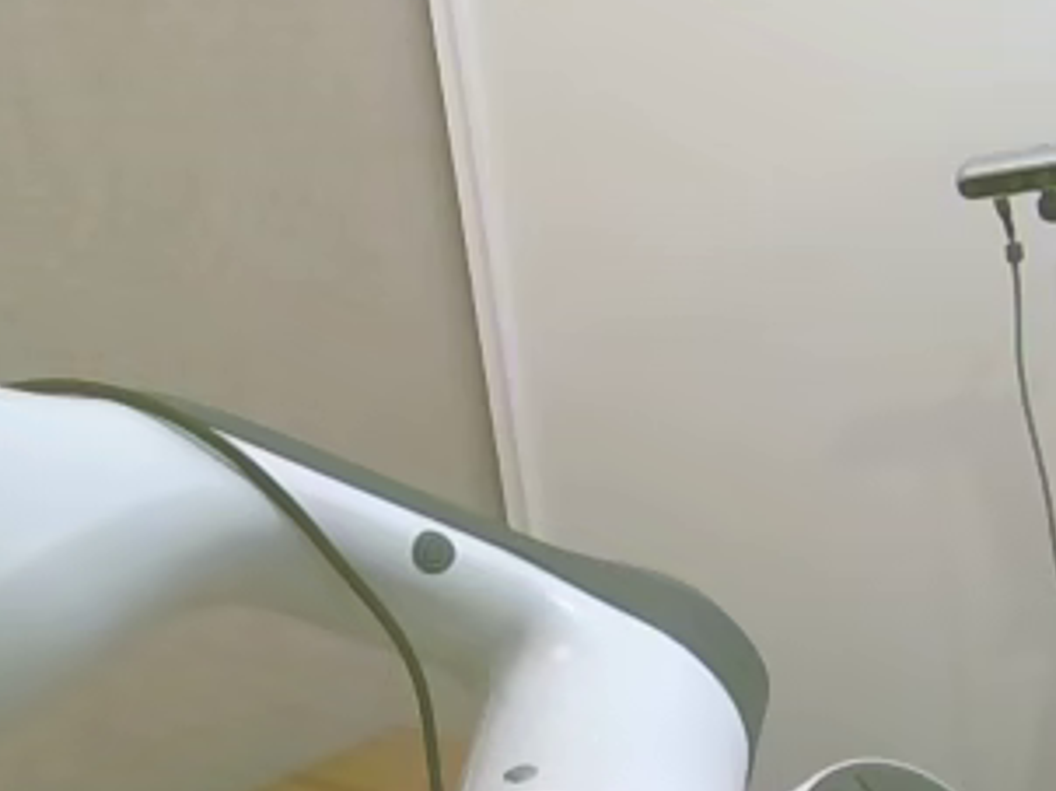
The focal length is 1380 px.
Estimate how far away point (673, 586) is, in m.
0.47
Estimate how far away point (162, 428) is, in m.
0.40
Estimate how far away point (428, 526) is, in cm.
44.5
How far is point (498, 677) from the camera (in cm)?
46.8
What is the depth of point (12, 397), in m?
0.37
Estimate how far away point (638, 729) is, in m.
0.43
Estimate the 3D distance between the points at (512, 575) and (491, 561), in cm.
0.9
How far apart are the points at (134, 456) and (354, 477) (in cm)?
7.6
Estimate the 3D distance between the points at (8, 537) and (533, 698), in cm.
17.2
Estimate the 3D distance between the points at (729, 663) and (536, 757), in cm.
8.0
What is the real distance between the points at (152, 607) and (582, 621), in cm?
13.9
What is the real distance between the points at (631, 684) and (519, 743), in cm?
4.1
